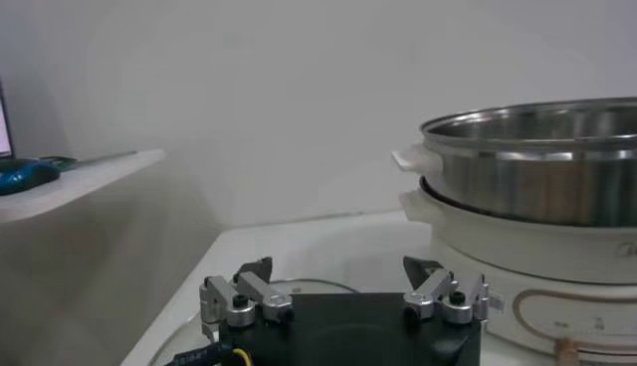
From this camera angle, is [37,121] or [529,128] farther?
[37,121]

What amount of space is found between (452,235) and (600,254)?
12.5 centimetres

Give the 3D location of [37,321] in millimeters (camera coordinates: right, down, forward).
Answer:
(-740, 353, 843)

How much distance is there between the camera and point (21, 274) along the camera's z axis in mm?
806

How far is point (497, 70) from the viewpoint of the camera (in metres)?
0.650

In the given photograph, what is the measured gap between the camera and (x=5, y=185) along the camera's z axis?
377 mm

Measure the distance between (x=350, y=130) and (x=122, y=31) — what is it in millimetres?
499

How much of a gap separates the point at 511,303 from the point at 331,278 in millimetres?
257

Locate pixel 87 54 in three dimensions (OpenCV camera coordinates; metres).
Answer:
(-0.478, -0.269, 0.659)

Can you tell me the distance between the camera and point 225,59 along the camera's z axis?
2.150ft

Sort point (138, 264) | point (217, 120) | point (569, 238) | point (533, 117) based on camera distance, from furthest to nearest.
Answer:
point (138, 264), point (217, 120), point (533, 117), point (569, 238)

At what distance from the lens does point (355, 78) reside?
0.659 meters

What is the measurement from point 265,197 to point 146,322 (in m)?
0.473

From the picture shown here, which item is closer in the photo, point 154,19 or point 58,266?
point 154,19

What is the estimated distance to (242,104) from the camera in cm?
68.0

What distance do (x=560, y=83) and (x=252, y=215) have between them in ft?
2.322

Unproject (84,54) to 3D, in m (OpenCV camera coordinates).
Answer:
(-0.485, -0.269, 0.660)

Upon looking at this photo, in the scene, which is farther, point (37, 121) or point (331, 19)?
point (37, 121)

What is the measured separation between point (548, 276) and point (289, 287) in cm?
32.7

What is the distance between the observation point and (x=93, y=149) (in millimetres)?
714

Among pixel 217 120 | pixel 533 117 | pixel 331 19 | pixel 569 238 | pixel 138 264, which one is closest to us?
pixel 569 238

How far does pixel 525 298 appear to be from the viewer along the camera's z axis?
0.992 feet

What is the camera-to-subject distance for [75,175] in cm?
45.8
